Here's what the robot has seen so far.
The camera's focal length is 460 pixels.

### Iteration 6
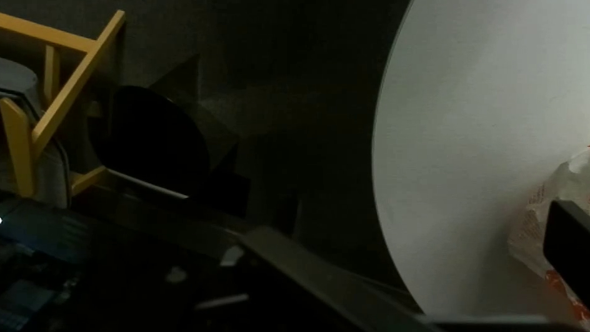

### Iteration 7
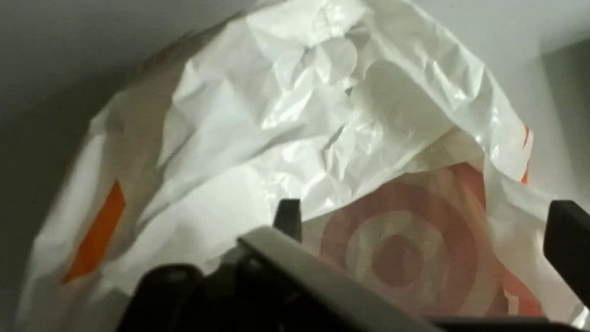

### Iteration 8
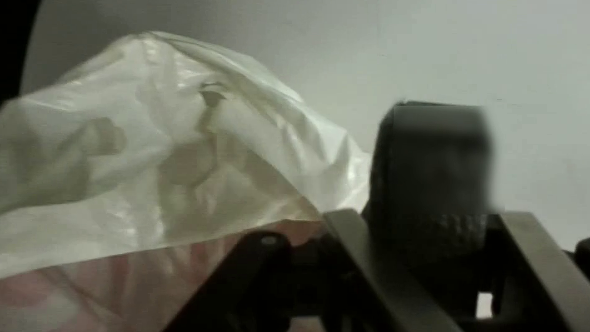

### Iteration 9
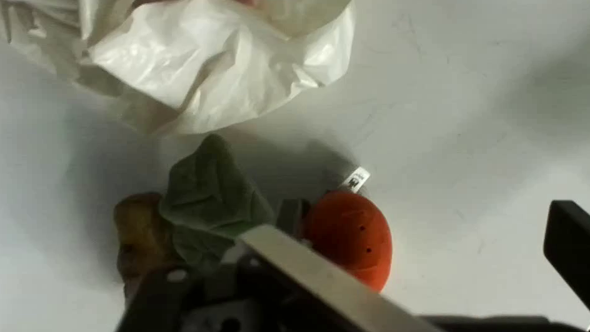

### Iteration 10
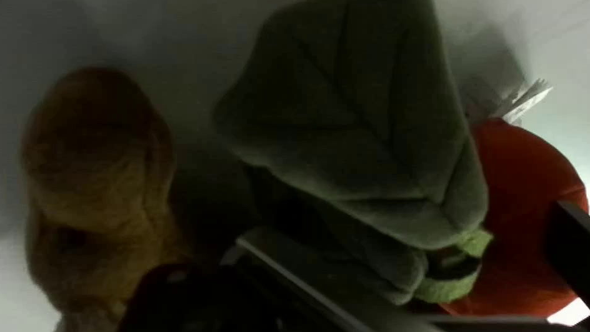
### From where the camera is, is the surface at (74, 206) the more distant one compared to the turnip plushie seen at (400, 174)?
yes

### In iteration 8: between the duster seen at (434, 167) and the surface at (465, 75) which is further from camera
the surface at (465, 75)

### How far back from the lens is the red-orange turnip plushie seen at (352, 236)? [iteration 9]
0.30 m

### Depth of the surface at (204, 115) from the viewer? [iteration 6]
1.92 m

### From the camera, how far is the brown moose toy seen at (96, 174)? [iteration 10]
0.13 m

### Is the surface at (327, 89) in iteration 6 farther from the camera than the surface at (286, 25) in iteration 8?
yes

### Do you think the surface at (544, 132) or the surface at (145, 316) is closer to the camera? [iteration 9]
the surface at (145, 316)

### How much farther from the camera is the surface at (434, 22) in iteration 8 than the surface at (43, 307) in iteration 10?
0.08 m

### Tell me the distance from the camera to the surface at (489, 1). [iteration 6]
0.41 m

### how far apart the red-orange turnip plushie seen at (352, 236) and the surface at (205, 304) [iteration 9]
0.20 m

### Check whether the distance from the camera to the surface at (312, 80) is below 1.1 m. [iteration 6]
no

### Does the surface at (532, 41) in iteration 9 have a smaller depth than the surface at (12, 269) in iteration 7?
yes

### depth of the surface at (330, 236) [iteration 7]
0.38 m

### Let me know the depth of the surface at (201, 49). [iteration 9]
0.31 m

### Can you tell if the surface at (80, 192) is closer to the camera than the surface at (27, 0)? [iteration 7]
yes

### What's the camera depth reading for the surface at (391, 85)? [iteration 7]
0.25 m

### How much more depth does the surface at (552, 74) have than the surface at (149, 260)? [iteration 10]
0.04 m

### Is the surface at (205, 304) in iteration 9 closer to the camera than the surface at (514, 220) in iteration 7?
yes

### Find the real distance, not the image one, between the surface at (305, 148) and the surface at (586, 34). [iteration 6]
1.66 m

